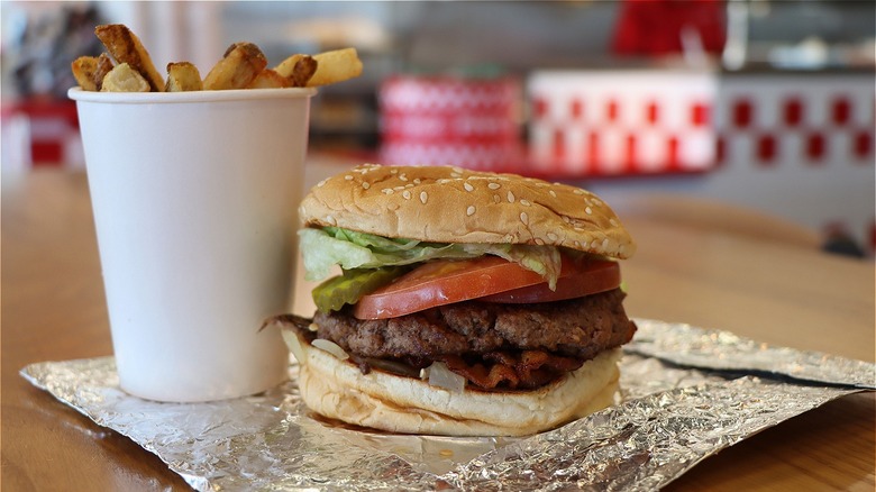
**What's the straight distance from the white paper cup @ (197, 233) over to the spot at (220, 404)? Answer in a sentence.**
The segment joining the white paper cup @ (197, 233) and the spot at (220, 404) has a length of 61 mm.

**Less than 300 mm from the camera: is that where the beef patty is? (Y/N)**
N

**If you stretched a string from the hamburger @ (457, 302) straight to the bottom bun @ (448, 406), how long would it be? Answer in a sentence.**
The bottom bun @ (448, 406) lies at a distance from the hamburger @ (457, 302) of about 35 mm.

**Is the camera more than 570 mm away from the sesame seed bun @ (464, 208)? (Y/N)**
N

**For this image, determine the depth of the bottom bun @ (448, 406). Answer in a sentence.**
The camera is separated from the bottom bun @ (448, 406) by 454 mm.

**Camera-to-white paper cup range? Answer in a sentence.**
The z-distance from the camera to the white paper cup is 471 mm.

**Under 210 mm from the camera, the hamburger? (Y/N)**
N

